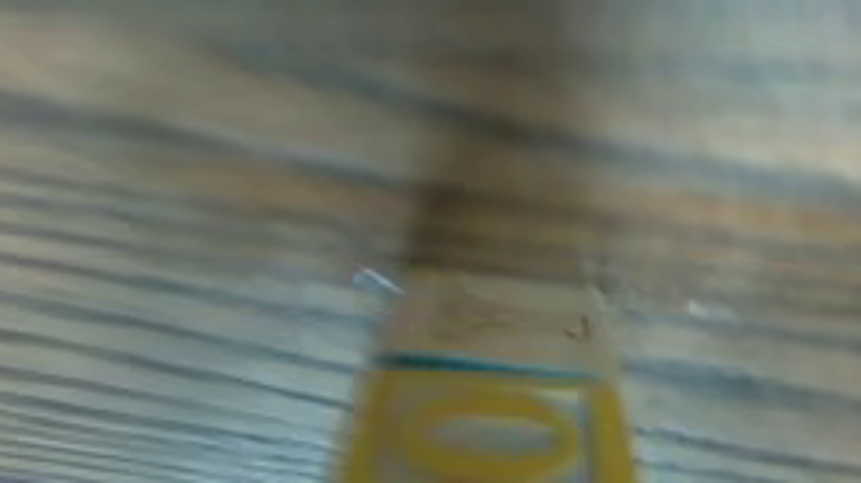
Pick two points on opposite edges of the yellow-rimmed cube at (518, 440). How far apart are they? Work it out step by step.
Real span ≈ 2.9 cm
Opposite edges: (354, 428), (630, 449)
Span in the image = sqrt((630 - 354)^2 + (449 - 428)^2) = 277 px
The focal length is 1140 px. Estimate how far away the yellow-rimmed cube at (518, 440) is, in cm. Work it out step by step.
Distance = focal length * real span / span in the image = 1140 * 2.9 / 277 = 11.9 cm
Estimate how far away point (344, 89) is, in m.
0.156
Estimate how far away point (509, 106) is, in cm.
15.6
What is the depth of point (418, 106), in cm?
15.7
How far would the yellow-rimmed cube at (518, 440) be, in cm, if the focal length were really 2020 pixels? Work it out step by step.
Distance = focal length * real span / span in the image = 2020 * 2.9 / 277 = 21.1 cm
